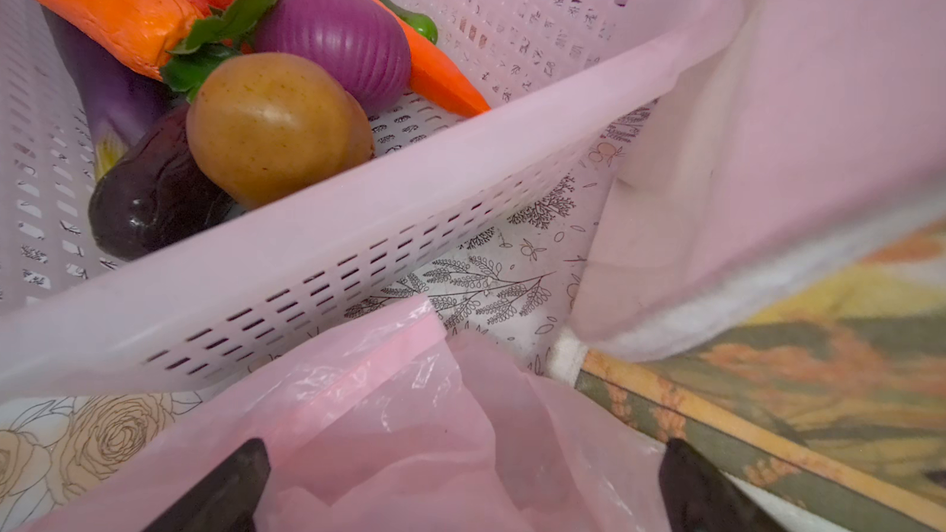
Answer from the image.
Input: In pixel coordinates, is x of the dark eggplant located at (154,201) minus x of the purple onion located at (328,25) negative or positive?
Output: negative
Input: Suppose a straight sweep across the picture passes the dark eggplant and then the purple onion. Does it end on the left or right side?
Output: right
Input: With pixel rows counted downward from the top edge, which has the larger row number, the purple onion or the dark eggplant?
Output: the dark eggplant
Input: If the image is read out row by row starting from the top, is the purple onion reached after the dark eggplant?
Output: no
